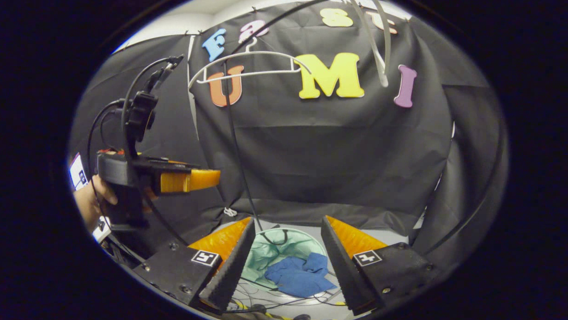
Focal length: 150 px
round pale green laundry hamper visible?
Yes.
